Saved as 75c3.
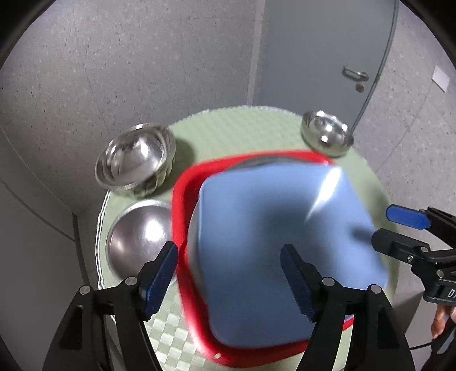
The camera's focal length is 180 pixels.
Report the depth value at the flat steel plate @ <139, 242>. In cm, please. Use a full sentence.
Looking through the camera, the flat steel plate @ <139, 242> is about 26.3 cm away.

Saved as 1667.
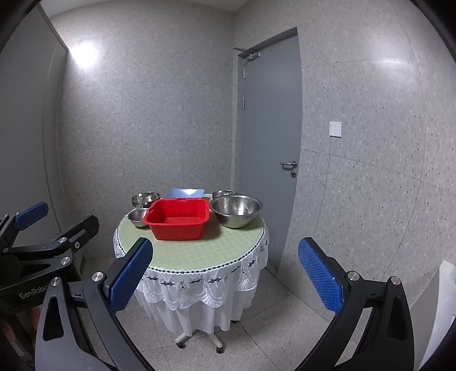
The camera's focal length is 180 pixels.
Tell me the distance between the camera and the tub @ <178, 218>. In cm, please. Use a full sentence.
The camera is separated from the tub @ <178, 218> by 69.4 cm.

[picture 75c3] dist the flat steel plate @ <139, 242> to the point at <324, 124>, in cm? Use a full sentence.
The distance of the flat steel plate @ <139, 242> from the point at <324, 124> is about 49.4 cm.

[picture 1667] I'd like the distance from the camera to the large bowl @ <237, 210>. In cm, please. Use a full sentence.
The scene depth at the large bowl @ <237, 210> is 70.9 cm.

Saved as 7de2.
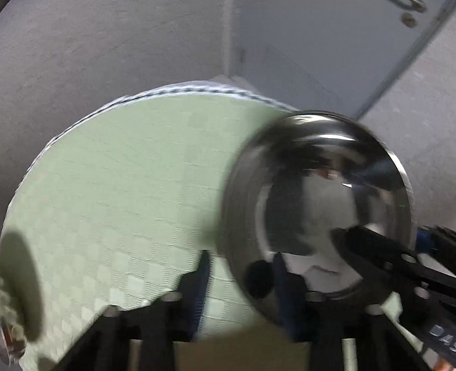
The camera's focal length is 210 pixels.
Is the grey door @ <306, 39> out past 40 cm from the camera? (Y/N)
Y

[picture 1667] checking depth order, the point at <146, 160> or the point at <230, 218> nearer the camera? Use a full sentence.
In the depth comparison of the point at <146, 160> and the point at <230, 218>, the closer one is the point at <230, 218>.

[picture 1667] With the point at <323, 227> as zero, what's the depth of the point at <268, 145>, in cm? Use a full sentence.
Relative to the camera, the point at <268, 145> is deeper than the point at <323, 227> by 49.6 cm.

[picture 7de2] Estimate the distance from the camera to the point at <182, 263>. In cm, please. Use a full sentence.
The point at <182, 263> lies at roughly 18.6 cm from the camera.

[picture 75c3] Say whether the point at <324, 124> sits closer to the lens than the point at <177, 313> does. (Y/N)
N

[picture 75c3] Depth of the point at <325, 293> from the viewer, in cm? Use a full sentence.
From the lens, the point at <325, 293> is about 6.0 cm away.

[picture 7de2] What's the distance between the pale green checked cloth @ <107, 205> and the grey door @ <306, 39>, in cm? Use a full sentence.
The pale green checked cloth @ <107, 205> and the grey door @ <306, 39> are 80.7 cm apart.

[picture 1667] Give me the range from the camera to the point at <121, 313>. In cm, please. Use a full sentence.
Seen from the camera, the point at <121, 313> lies at a depth of 91.8 cm.

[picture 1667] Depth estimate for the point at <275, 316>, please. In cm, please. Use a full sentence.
Along the camera's viewing axis, the point at <275, 316> is 103.8 cm out.

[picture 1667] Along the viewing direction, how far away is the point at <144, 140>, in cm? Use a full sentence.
Relative to the camera, the point at <144, 140> sits at a depth of 148.7 cm.

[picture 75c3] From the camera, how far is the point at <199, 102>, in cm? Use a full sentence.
Relative to the camera, the point at <199, 102> sits at a depth of 108.5 cm.

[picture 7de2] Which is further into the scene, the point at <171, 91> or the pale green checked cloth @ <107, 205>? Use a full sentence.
For the point at <171, 91> versus the pale green checked cloth @ <107, 205>, the deeper object is the point at <171, 91>.

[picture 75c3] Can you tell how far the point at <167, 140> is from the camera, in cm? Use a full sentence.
The scene depth at the point at <167, 140> is 32.0 cm.

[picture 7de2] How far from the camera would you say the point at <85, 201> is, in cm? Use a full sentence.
The z-distance from the camera to the point at <85, 201> is 20.1 cm.

